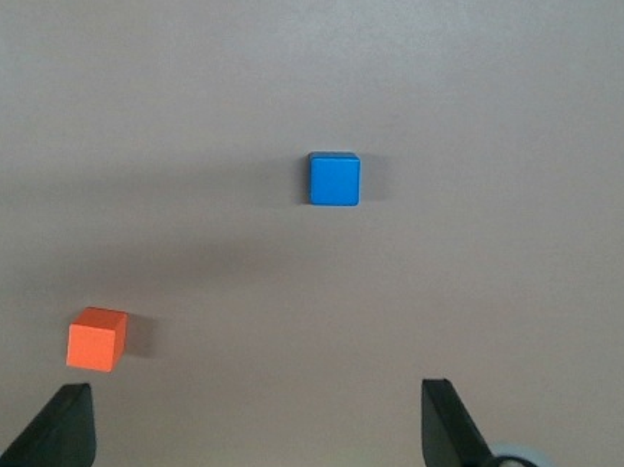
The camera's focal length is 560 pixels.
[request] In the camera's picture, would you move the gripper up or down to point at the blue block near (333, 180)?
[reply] up
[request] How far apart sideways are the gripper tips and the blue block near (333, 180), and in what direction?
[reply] 0.054 m right
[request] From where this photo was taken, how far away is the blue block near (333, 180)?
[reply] 0.567 m
